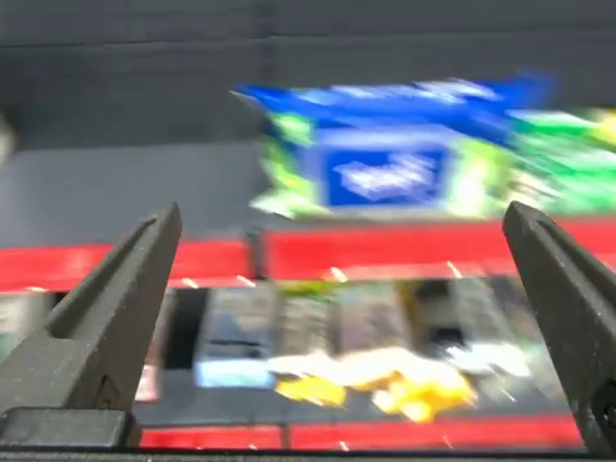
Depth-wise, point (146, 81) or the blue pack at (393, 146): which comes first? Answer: The blue pack at (393, 146)
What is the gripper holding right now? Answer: The gripper isn't holding anything.
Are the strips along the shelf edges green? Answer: No, they're red.
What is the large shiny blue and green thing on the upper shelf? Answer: It looks like a plastic package, though it's too blurry to tell what's inside.
